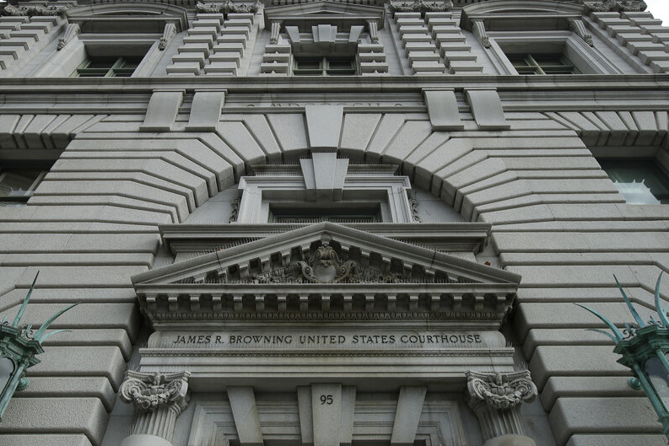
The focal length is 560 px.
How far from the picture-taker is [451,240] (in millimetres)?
10928

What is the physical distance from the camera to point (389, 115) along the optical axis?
14502 millimetres

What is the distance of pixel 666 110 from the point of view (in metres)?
14.6

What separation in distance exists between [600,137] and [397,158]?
528 cm

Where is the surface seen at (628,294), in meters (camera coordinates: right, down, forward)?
(5.10, 1.24, 9.86)

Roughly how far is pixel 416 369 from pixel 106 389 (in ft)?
15.5

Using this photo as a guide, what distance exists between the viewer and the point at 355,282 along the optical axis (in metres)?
9.86

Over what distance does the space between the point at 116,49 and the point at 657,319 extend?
18021 millimetres

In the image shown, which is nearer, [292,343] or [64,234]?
[292,343]

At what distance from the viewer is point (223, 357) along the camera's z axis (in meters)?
8.98

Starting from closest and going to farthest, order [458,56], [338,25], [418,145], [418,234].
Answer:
[418,234]
[418,145]
[458,56]
[338,25]

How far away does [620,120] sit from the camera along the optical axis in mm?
14269

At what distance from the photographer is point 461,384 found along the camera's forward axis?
29.0 feet

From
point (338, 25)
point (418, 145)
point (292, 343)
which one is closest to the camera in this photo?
point (292, 343)

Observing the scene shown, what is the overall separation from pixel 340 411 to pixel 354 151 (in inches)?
265

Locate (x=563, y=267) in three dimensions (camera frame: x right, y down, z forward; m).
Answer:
(4.20, 0.81, 10.36)

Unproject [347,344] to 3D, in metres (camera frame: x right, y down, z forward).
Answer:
(0.20, 1.96, 9.15)

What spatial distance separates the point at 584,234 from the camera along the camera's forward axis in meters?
11.0

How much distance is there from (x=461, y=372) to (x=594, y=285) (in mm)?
3147

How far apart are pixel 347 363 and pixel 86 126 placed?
952 centimetres

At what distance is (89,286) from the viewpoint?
394 inches

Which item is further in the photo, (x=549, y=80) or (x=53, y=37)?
(x=53, y=37)

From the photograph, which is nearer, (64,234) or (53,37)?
(64,234)
